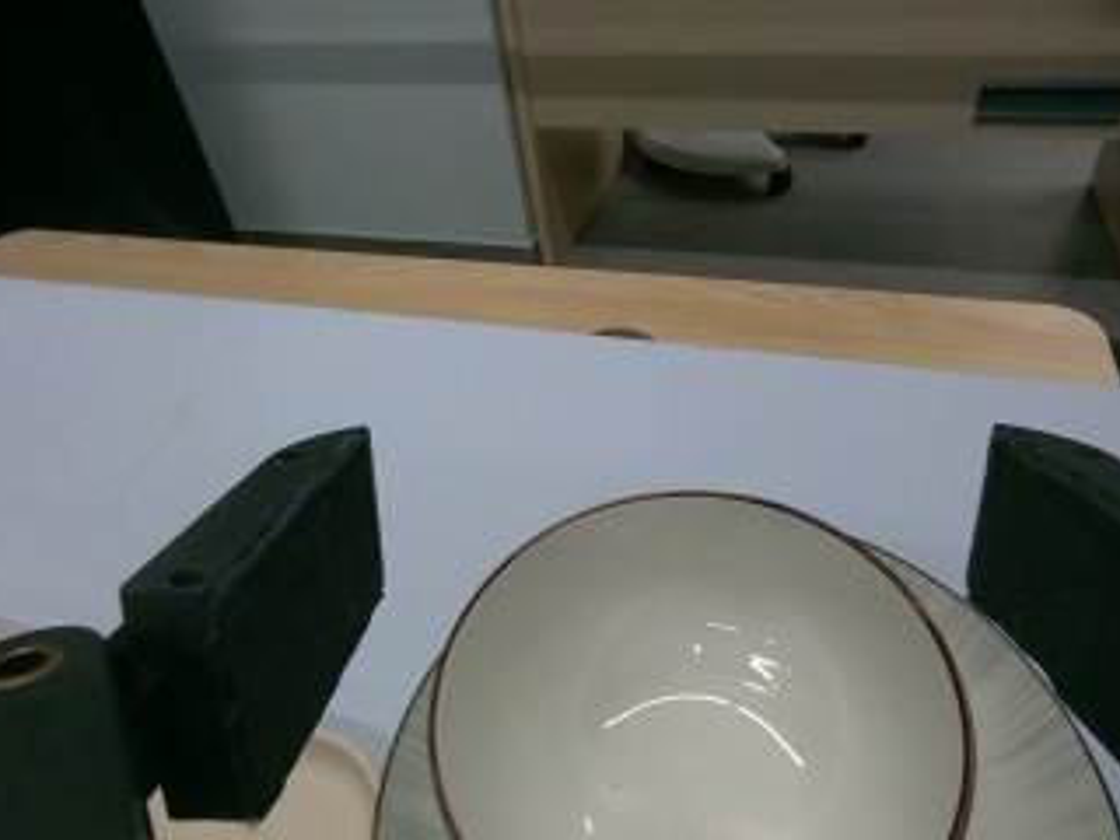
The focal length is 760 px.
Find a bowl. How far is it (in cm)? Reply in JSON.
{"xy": [698, 687], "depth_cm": 22.5}
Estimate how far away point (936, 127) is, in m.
1.165
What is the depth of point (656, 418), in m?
0.334
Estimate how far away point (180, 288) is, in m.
0.507
